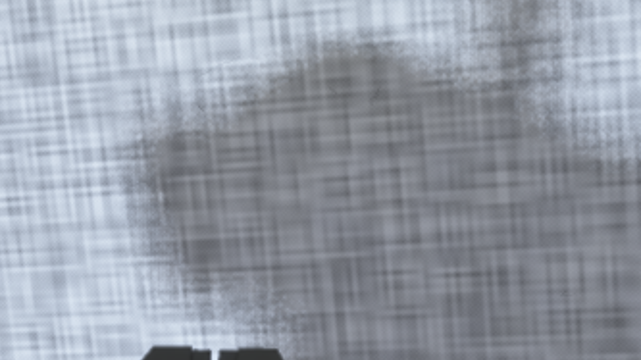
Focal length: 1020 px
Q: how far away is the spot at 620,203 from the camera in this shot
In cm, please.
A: 24.2 cm
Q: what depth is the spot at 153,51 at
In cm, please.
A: 25.6 cm
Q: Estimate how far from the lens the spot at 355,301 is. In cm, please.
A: 25.7 cm
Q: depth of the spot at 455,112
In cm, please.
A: 24.6 cm
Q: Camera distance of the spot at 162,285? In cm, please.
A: 26.5 cm
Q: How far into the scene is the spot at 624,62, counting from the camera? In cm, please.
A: 23.7 cm
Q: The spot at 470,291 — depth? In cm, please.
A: 25.2 cm
